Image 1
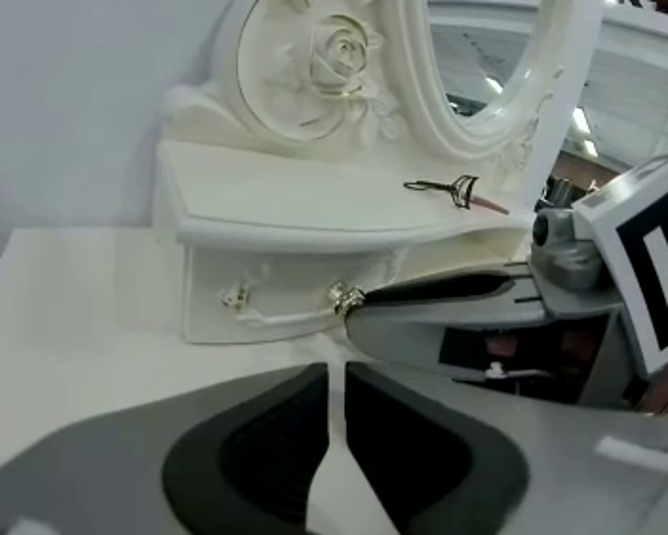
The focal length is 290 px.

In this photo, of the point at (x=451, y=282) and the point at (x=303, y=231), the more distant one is the point at (x=451, y=282).
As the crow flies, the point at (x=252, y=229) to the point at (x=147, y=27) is 0.194 m.
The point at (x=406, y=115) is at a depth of 0.288 m.
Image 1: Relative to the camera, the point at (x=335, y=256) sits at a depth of 0.165 m.
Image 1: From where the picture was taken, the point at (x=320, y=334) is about 0.204 m away.
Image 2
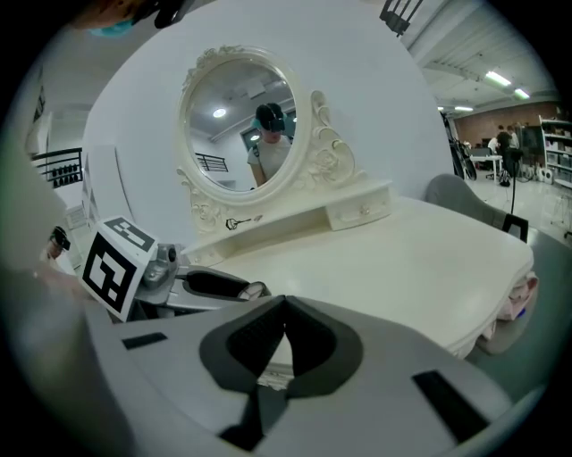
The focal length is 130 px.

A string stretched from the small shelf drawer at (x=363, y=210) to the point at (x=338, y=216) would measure 0.064 m.
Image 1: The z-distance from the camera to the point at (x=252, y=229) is 0.116 m.
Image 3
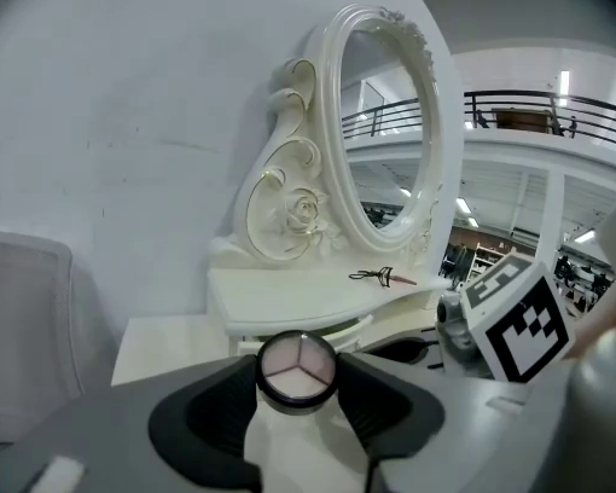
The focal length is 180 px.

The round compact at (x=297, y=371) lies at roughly 0.097 m from the camera.
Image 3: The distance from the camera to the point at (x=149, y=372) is 0.127 m.
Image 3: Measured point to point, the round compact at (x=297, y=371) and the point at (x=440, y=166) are 0.737 m apart.
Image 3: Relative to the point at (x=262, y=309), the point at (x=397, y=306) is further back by 0.315 m.
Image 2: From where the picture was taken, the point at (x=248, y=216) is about 0.488 m away.
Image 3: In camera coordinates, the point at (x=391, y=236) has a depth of 0.448 m.
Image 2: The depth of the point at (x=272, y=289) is 0.227 m.
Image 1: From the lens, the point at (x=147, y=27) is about 0.147 m away.
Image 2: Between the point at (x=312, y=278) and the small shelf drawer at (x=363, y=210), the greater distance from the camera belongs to the small shelf drawer at (x=363, y=210).
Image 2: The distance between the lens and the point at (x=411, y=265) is 0.150 m.
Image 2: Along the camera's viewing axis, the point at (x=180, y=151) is 0.424 m out.
